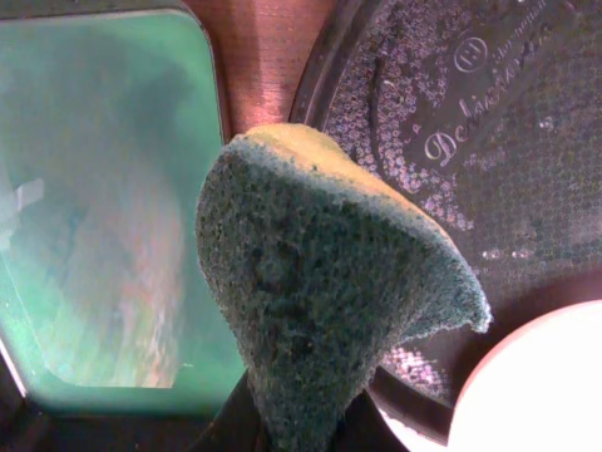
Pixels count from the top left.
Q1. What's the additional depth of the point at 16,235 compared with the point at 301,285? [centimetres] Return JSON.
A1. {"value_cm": 16.8}

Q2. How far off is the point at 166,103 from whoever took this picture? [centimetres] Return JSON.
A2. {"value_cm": 19.3}

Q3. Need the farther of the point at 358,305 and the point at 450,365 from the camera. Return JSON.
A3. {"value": "point at 450,365"}

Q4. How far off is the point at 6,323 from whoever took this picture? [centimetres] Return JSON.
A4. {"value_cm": 26.4}

